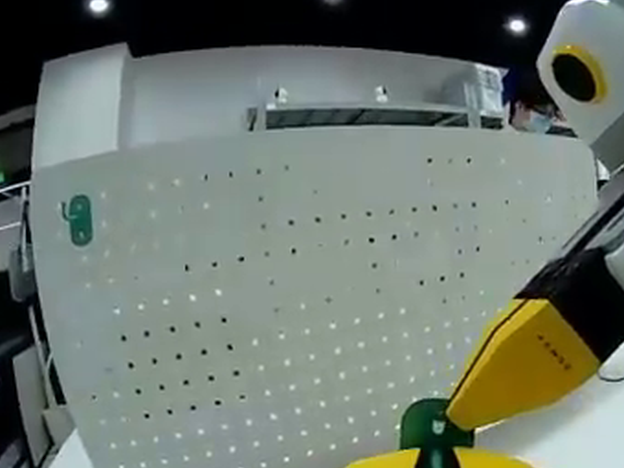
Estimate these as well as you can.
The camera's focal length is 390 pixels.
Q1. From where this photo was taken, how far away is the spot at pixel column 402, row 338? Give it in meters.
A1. 0.39 m.

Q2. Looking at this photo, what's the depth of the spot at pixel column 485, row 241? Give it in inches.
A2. Approximately 16 in.

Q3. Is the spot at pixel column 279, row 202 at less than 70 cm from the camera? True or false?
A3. True.

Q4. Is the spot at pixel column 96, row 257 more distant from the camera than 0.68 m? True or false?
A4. False.

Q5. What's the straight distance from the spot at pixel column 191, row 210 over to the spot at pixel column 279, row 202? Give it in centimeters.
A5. Somewhere around 8 cm.

